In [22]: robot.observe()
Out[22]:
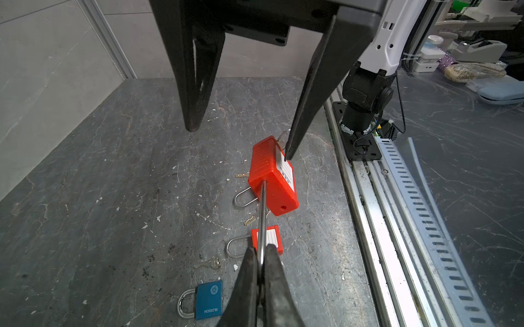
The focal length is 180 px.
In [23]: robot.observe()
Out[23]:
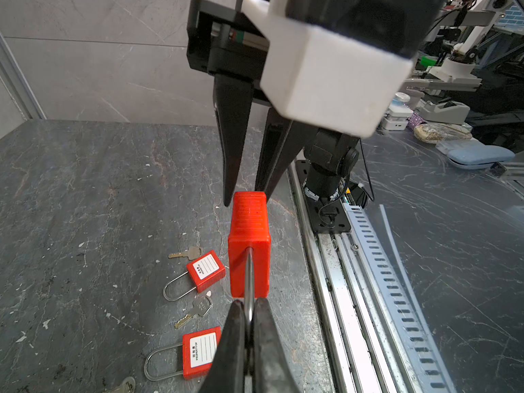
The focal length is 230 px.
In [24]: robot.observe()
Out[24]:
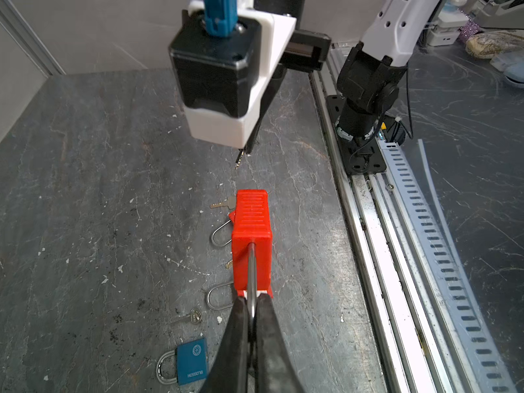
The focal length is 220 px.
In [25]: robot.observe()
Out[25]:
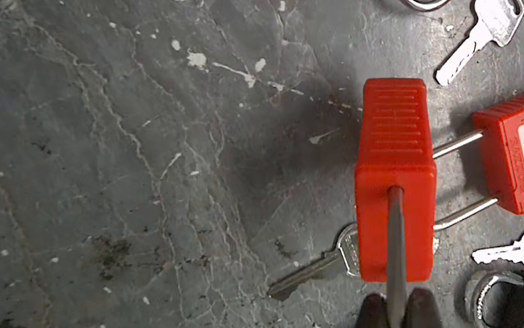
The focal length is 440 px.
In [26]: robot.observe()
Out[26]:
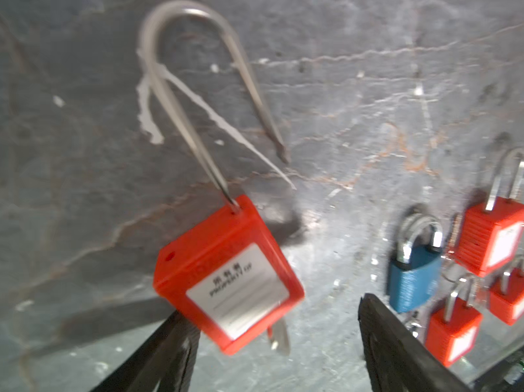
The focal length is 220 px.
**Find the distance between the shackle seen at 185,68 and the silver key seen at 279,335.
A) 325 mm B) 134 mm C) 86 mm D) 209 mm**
B) 134 mm

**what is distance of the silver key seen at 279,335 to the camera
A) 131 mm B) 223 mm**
A) 131 mm

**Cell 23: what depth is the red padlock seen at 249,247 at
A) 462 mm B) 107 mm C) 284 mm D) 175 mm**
B) 107 mm

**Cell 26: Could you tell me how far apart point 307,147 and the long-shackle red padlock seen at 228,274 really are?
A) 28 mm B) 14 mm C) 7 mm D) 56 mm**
D) 56 mm

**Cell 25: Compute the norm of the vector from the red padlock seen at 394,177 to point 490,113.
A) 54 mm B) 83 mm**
B) 83 mm

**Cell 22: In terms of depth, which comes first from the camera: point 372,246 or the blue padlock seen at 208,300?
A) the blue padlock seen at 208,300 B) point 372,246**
A) the blue padlock seen at 208,300

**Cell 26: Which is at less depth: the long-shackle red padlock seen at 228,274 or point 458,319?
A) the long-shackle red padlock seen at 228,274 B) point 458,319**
A) the long-shackle red padlock seen at 228,274

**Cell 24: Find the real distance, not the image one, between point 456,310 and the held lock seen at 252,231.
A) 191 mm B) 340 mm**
B) 340 mm

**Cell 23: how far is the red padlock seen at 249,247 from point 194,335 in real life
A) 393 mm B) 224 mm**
B) 224 mm

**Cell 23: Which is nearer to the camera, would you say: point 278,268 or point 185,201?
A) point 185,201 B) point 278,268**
B) point 278,268

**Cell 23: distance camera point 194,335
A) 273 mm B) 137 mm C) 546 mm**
A) 273 mm

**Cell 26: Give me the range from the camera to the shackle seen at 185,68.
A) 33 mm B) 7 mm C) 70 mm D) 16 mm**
C) 70 mm

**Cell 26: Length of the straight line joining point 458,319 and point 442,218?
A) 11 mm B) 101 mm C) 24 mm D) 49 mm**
B) 101 mm

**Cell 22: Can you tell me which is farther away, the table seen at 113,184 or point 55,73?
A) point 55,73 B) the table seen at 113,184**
A) point 55,73

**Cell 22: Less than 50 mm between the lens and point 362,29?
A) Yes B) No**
B) No

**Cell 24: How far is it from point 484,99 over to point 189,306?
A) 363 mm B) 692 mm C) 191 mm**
B) 692 mm

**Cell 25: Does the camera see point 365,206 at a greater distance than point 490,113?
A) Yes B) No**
B) No

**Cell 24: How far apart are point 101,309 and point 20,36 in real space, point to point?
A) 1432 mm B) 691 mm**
B) 691 mm

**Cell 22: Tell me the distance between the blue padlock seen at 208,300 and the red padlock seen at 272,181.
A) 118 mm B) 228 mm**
B) 228 mm

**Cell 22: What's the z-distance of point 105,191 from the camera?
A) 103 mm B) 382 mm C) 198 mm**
B) 382 mm

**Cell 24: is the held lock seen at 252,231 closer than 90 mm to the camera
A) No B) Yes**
A) No

